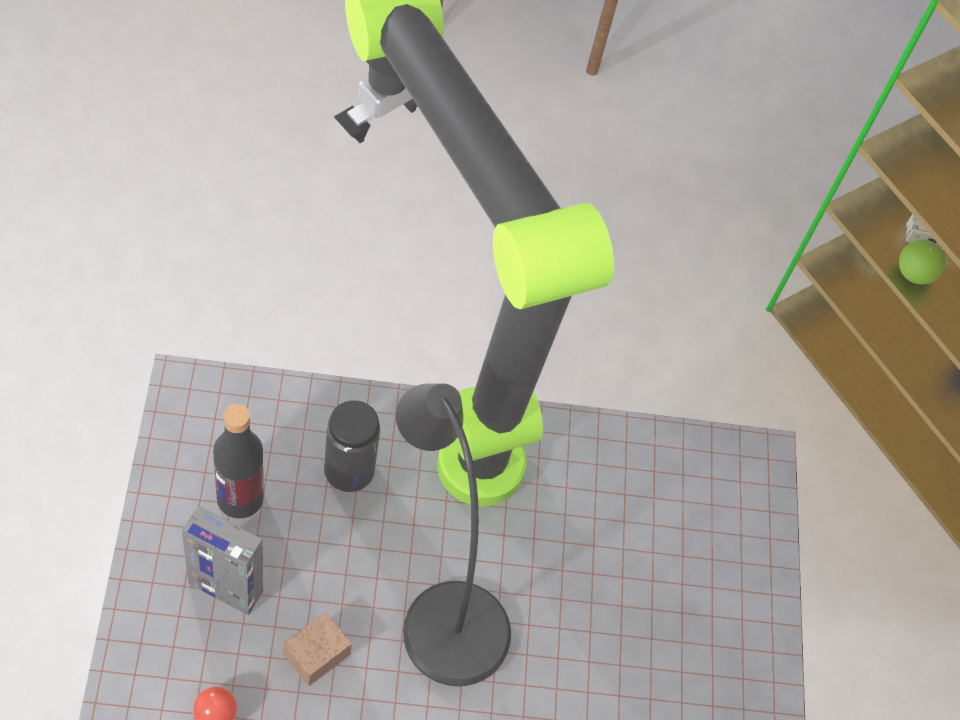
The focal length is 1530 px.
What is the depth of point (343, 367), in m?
3.07
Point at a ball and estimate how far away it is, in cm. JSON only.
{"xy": [215, 704], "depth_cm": 178.8}
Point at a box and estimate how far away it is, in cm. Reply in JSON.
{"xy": [317, 648], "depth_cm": 184.6}
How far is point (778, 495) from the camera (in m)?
2.07
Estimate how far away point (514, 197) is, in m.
1.57
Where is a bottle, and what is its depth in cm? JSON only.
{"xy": [238, 465], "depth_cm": 183.6}
